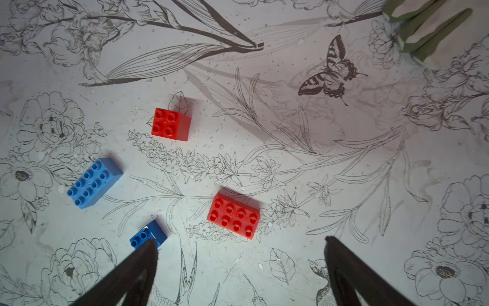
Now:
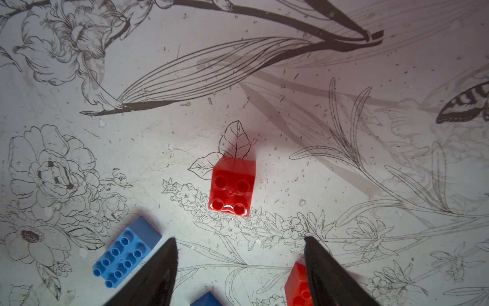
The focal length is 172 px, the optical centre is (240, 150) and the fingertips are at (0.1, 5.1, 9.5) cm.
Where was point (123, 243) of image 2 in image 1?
[93, 168]
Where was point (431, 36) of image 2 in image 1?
[289, 47]
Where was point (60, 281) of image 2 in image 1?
[37, 215]
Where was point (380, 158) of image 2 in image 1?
[268, 116]
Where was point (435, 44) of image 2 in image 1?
[292, 51]
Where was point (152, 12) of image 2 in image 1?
[134, 27]
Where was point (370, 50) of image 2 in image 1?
[257, 53]
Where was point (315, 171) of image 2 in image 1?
[229, 125]
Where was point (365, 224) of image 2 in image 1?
[262, 162]
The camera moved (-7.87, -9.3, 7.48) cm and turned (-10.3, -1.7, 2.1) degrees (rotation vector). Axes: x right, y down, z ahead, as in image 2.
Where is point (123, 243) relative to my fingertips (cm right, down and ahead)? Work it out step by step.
In image 1: (93, 168)
Lens distortion: small
Without the rotation = (93, 168) rotated by (10.3, 1.7, -2.1) degrees = (103, 142)
Shift in y = 142 - 243 = -101 px
Pixels from centre = 142 - 150 = -8 px
Depth = (focal length * move down - pixels from centre * move ahead) / shift = (172 * (-9.3) - (-8) * 7.48) / (-101) = (-1599.6 - (-59.84)) / (-101) = -1539.76 / (-101) = 15.2 cm
Right of the camera ~ -10.3 cm
Down from the camera ~ 7.7 cm
Offset = (right, down, depth) - fingertips = (-10.3, 7.7, 15.2) - (0.1, 5.1, 9.5) = (-10.4, 2.6, 5.7) cm
Between the fingers? no
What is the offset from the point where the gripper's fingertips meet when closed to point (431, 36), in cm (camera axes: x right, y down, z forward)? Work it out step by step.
In image 1: (289, 47)
Lens distortion: small
Without the rotation = (289, 47) rotated by (10.3, 1.7, -2.1) degrees = (297, -4)
Shift in x = 297 - 431 = -134 px
Pixels from centre = 297 - 240 = 57 px
Depth = (focal length * move right - pixels from centre * move ahead) / shift = (172 * (-7.87) - 57 * 7.48) / (-134) = (-1353.64 - 426.36) / (-134) = -1780 / (-134) = 13.3 cm
Right of the camera ~ 14.8 cm
Down from the camera ~ -8.1 cm
Offset = (right, down, depth) - fingertips = (14.8, -8.1, 13.3) - (0.1, 5.1, 9.5) = (14.7, -13.2, 3.8) cm
Between the fingers? no
